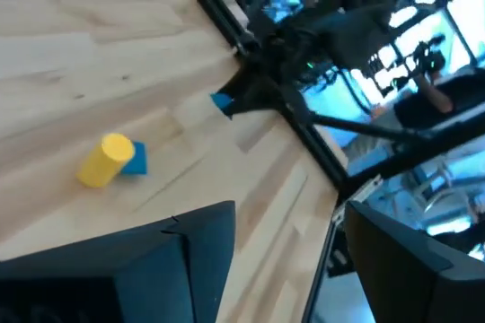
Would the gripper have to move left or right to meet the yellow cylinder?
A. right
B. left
B
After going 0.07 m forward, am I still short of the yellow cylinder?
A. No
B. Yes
B
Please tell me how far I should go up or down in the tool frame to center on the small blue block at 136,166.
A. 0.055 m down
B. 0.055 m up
A
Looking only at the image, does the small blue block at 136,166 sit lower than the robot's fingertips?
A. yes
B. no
B
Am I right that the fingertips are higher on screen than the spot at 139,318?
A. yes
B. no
A
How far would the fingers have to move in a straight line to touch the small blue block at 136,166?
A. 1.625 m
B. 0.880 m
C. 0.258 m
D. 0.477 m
C
